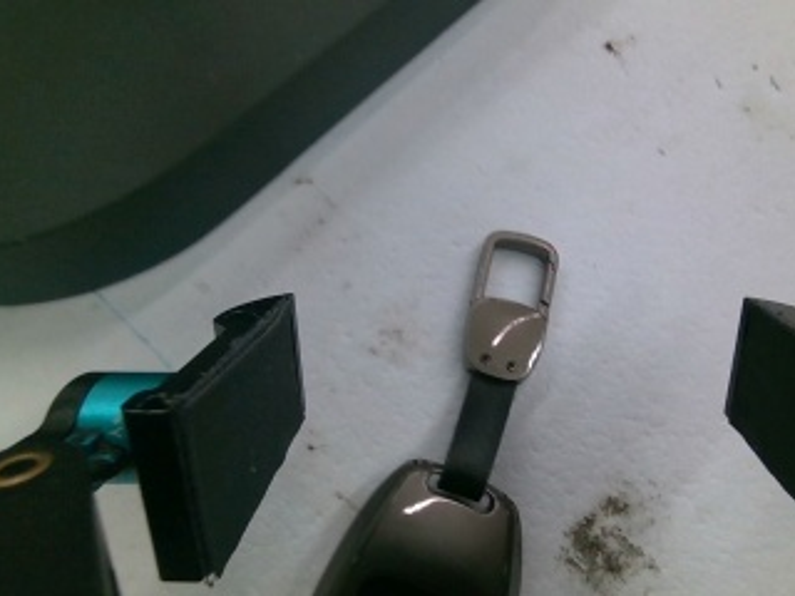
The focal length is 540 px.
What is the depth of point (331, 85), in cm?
15.1
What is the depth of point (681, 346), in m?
0.15
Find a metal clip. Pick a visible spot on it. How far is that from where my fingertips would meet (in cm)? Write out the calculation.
Where the fingertips would meet: pixel (508, 333), depth ≈ 11.4 cm
Metal clip: pixel (508, 324), depth ≈ 13.9 cm
Forward = object depth - fingertip depth = 13.9 - 11.4 = 2.5 cm
Right of the fingertips ≈ 0.2 cm
Down from the fingertips ≈ -0.1 cm
Straight-line distance = √(forward² + right² + down²) = √(2.5² + 0.2² + (-0.1)²) = 2.5 cm
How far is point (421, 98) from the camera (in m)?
0.17
